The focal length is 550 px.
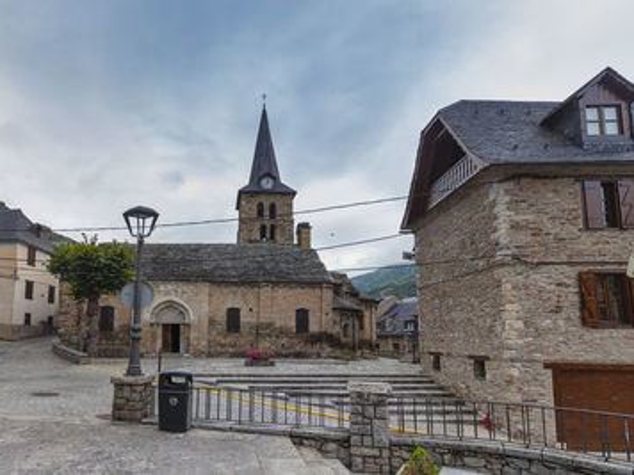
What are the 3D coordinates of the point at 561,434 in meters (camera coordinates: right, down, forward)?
(5.18, 4.25, 12.33)

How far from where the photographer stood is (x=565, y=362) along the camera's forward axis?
13.0 meters

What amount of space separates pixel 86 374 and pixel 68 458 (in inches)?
463

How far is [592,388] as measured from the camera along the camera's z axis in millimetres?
13034

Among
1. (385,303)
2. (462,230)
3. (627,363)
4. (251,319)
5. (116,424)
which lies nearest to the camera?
(116,424)

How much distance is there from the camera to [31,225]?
34.6 meters

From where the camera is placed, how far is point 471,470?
10.3 meters

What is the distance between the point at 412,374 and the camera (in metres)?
19.2

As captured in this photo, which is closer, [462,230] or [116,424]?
[116,424]

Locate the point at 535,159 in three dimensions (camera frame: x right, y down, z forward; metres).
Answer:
(5.11, -1.87, 13.61)

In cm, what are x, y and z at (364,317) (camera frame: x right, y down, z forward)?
(243, 439, 3037)

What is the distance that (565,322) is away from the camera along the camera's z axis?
13.1 metres

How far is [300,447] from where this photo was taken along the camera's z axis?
359 inches

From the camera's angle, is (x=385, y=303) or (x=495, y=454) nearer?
(x=495, y=454)

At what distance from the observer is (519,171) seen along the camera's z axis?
44.7 feet

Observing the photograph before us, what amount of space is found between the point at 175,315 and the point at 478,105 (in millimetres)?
17695

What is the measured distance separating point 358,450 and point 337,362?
16.4 meters

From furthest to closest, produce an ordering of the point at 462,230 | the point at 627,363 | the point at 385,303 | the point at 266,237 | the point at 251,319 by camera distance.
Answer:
the point at 385,303 → the point at 266,237 → the point at 251,319 → the point at 462,230 → the point at 627,363

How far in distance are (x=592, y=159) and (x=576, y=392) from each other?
214 inches

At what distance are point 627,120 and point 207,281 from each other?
63.0ft

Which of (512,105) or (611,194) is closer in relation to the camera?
(611,194)

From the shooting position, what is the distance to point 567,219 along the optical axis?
44.5 ft

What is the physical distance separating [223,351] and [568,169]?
1862 cm
